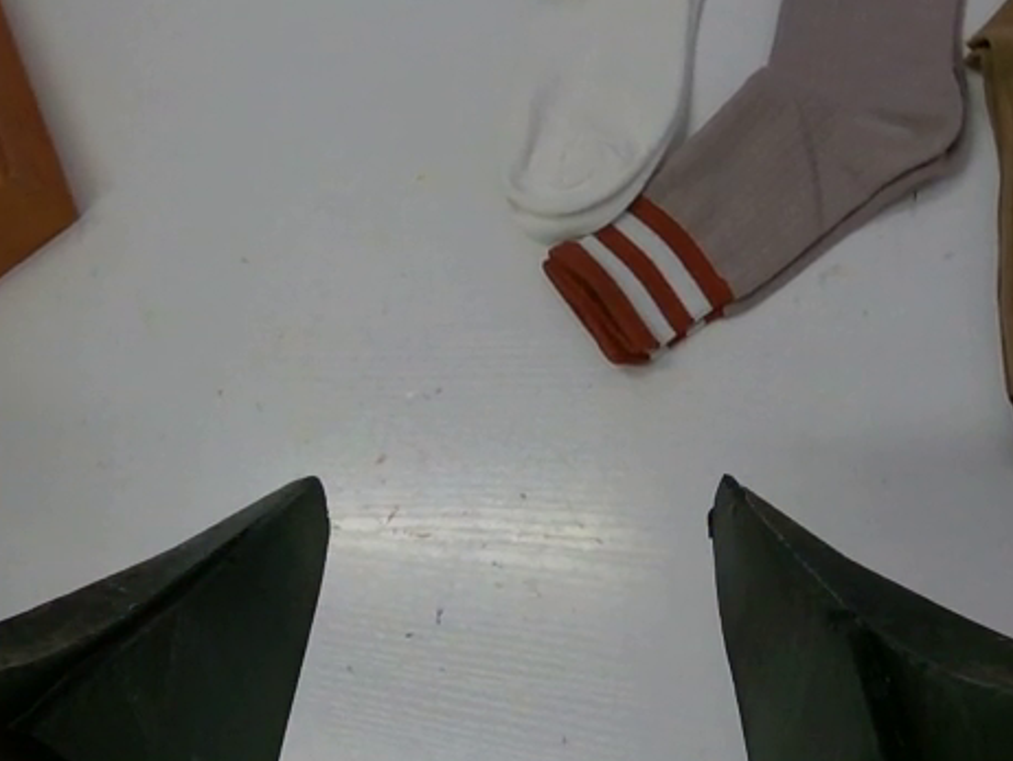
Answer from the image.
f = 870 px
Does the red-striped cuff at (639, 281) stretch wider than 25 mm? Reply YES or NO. YES
